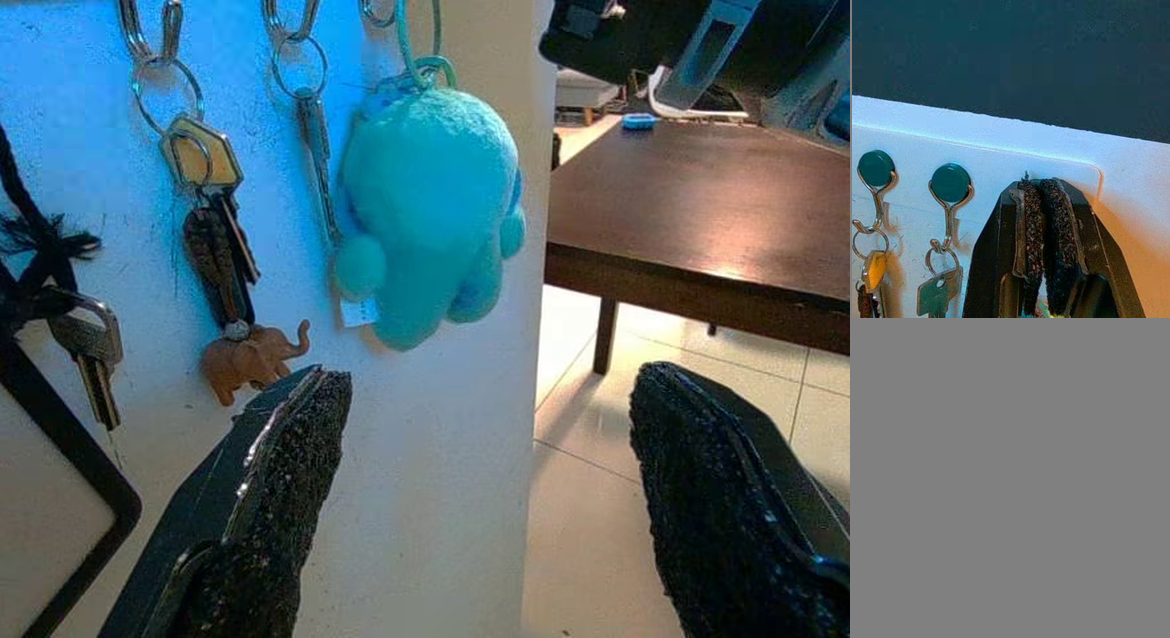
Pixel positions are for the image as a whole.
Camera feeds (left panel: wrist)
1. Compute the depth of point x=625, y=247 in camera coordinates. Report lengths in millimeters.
644 mm
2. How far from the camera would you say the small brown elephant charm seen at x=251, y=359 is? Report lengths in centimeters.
16.0 cm
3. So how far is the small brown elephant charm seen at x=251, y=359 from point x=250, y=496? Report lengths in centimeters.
9.3 cm
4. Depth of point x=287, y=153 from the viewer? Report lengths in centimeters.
16.8 cm
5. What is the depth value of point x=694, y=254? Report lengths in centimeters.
62.4 cm
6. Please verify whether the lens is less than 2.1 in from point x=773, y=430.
No
